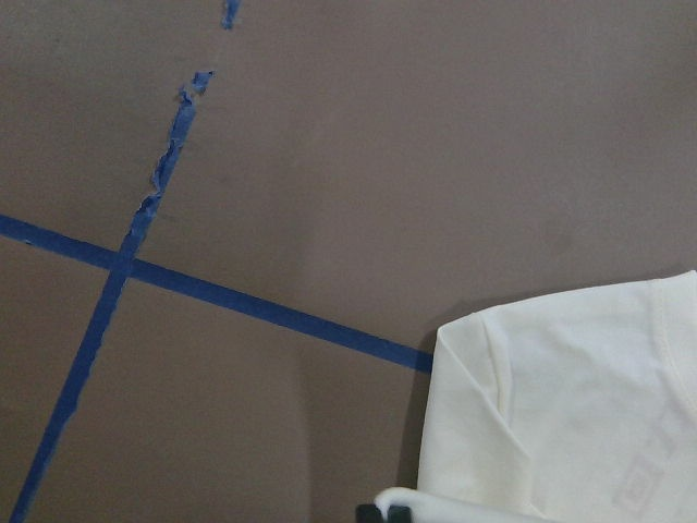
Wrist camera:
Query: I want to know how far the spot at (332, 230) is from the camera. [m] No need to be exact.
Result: 0.27 metres or so.
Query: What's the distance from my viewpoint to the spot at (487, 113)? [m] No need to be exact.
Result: Somewhere near 0.30 metres.
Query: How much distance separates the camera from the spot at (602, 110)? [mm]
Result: The spot at (602, 110) sits about 303 millimetres away.
